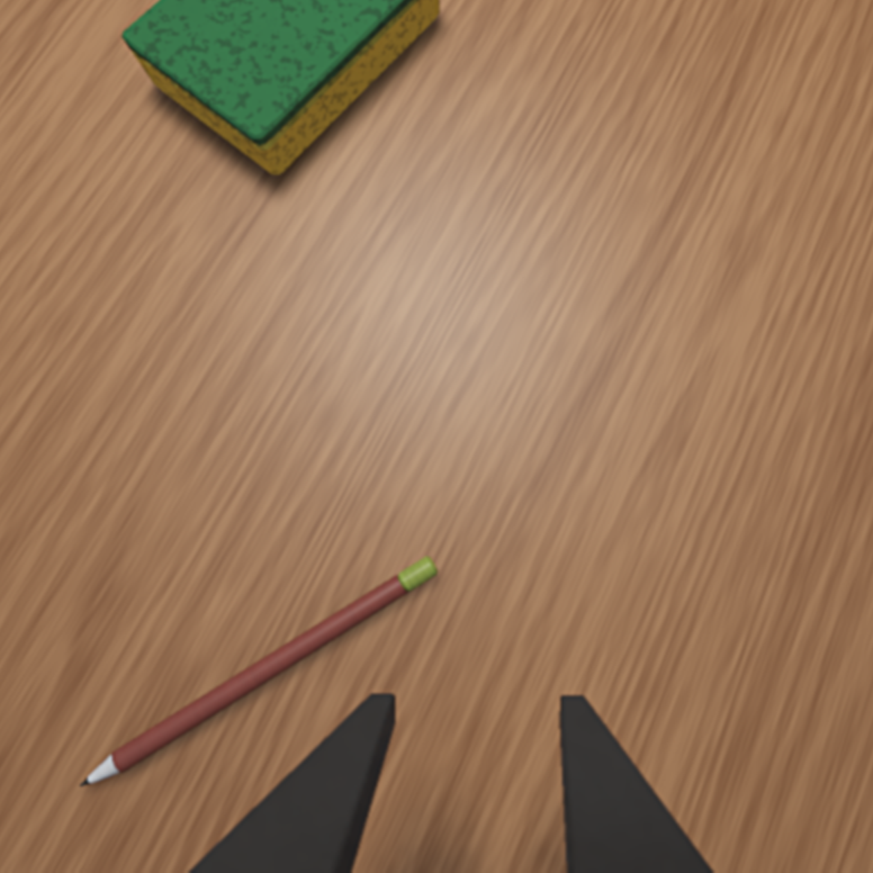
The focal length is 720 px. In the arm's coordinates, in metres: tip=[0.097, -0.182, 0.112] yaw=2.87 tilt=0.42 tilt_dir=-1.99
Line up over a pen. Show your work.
Pen: pixel (263, 670)
Spot straight below the gripper: (478, 646)
Gap right in the image ≈ -0.067 m
Gap up in the image ≈ -0.007 m
Image right, in the arm's axes = (cos(yaw), sin(yaw)) = (cos(2.87), sin(2.87)) = (-0.963, 0.268)
Image up, in the arm's axes = (-sin(yaw), cos(yaw)) = (-0.268, -0.963)
Move = gap right × image right + gap up × image up = -0.067 × (-0.963, 0.268) + (-0.007) × (-0.268, -0.963) = (0.066, -0.011) m
Goal = tip + move = (0.097, -0.182) + (0.066, -0.011) = (0.163, -0.193) m
Length of the move = √(0.066² + (-0.011)²) = 0.067 m
Already lined up (within 0.02 m)? 0.067 ≥ 0.02, so no
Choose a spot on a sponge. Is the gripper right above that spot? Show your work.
Sponge: pixel (287, 24)
Spot straight below the gripper: (478, 646)
Gap right in the image ≈ -0.075 m
Gap up in the image ≈ 0.211 m
Image right, in the arm's axes = (cos(yaw), sin(yaw)) = (cos(2.87), sin(2.87)) = (-0.963, 0.268)
Image up, in the arm's axes = (-sin(yaw), cos(yaw)) = (-0.268, -0.963)
Move = gap right × image right + gap up × image up = -0.075 × (-0.963, 0.268) + 0.211 × (-0.268, -0.963) = (0.016, -0.223) m
Goal = tip + move = (0.097, -0.182) + (0.016, -0.223) = (0.113, -0.405) m
Length of the move = √(0.016² + (-0.223)²) = 0.224 m
Lined up (within 0.02 m)? 0.224 ≥ 0.02, so no
